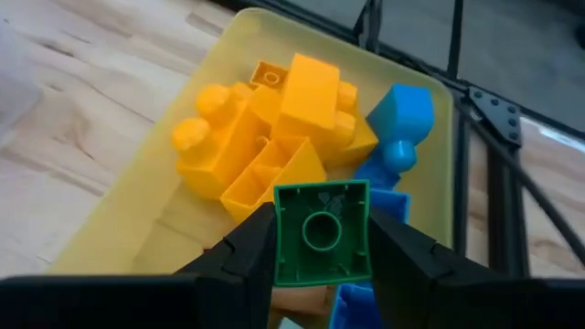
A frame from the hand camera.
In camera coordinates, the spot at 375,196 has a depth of 19.2cm.
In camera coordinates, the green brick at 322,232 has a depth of 9.9cm.
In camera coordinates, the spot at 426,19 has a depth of 213.3cm.
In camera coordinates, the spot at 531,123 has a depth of 36.2cm.
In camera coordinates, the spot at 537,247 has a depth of 27.4cm.
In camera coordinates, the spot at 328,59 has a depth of 25.0cm.
